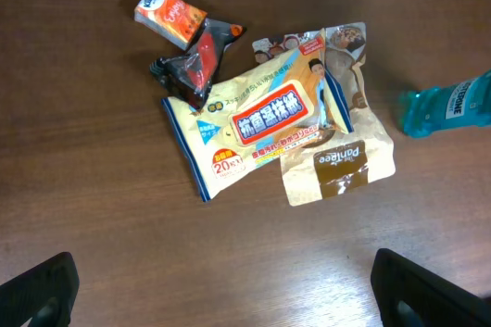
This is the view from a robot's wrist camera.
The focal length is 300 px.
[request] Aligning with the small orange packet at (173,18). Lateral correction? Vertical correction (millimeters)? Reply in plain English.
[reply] You point straight at the small orange packet at (173,18) after moving 63 millimetres left and 68 millimetres up.
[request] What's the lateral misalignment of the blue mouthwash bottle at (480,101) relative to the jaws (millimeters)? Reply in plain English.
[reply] Lining my fingers up with the blue mouthwash bottle at (480,101) takes a sideways move of 292 millimetres right.
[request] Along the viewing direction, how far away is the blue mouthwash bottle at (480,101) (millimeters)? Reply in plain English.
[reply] The distance between the lens and the blue mouthwash bottle at (480,101) is 342 millimetres.
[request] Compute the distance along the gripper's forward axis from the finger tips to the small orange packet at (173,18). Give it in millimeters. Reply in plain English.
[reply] Projected onto the approach axis, the distance from the fingertips to the small orange packet at (173,18) comes to 327 millimetres.
